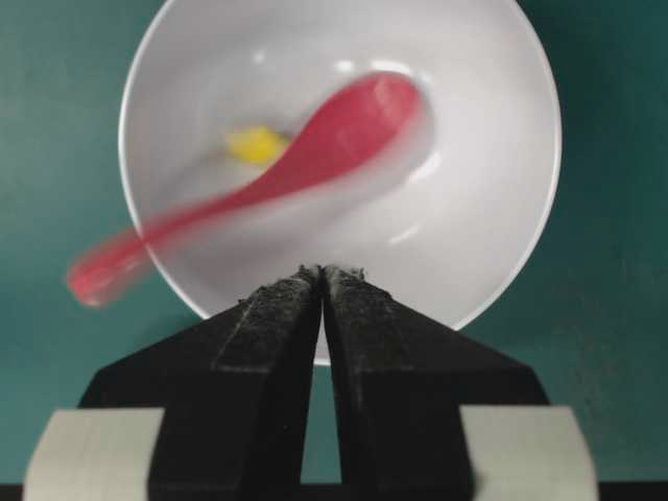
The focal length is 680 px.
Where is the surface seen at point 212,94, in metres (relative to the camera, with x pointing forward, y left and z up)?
(0.277, 0.048, 0.068)

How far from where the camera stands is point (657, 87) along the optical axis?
28.2 centimetres

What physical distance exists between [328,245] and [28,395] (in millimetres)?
172

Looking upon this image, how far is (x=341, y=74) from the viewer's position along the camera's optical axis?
287mm

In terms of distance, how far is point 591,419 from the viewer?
1.002ft

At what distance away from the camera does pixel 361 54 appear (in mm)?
284

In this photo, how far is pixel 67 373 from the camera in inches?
13.10

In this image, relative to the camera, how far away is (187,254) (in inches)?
10.25

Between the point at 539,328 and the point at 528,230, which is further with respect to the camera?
the point at 539,328

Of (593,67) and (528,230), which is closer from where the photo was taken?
(528,230)

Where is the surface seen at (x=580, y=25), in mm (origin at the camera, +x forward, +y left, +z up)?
(282, -105, 98)

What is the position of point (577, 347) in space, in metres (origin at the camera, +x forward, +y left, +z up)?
(0.302, -0.110, -0.038)

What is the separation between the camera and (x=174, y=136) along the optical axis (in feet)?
0.873

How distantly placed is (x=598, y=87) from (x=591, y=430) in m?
0.151

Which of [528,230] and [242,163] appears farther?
[242,163]

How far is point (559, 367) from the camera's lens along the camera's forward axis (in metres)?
0.304

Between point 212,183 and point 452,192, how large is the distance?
9.9cm

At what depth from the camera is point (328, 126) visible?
0.283 meters

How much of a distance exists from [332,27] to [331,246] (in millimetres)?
91

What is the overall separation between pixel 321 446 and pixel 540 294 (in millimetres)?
125

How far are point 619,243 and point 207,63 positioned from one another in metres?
0.190
